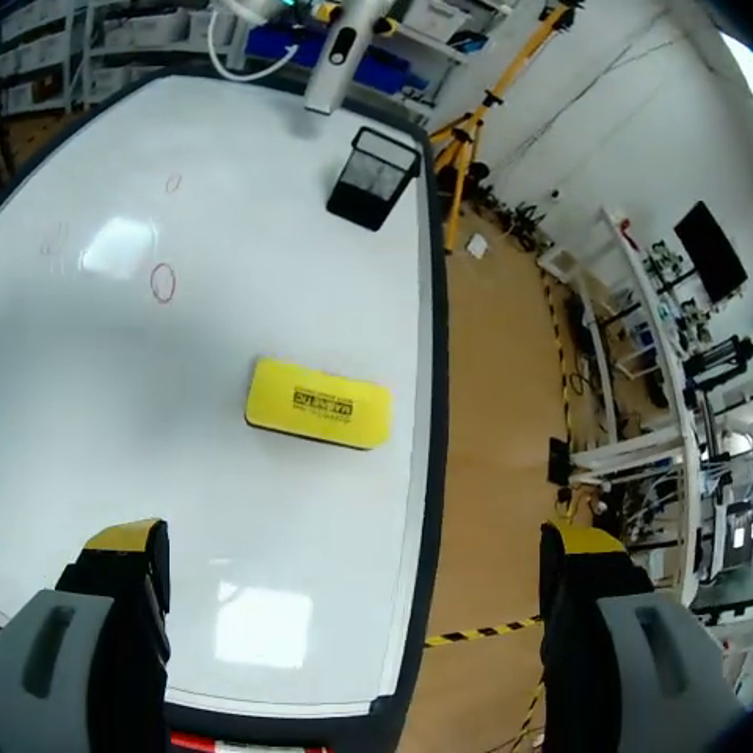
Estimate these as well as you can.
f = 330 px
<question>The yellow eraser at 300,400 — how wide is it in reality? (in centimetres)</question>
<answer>5.0 centimetres</answer>
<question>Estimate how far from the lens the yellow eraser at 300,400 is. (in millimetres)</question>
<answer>238 millimetres</answer>
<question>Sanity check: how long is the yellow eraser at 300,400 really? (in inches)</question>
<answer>4.3 inches</answer>
